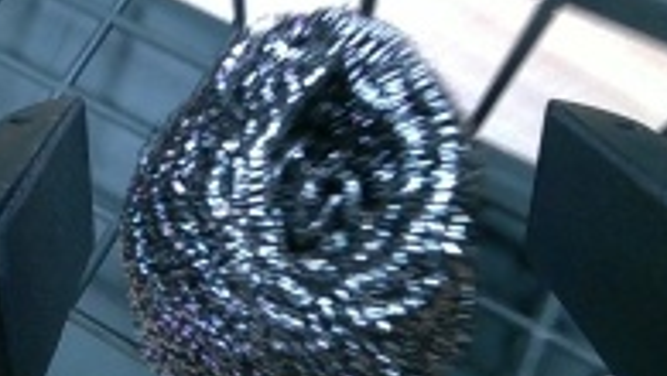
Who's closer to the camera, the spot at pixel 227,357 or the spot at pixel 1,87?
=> spot at pixel 227,357
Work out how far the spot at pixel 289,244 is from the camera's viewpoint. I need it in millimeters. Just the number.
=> 100
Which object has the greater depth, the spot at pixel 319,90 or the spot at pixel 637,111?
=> spot at pixel 637,111
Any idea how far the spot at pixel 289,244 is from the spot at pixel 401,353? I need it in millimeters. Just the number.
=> 21
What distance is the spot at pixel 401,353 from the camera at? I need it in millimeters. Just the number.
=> 102
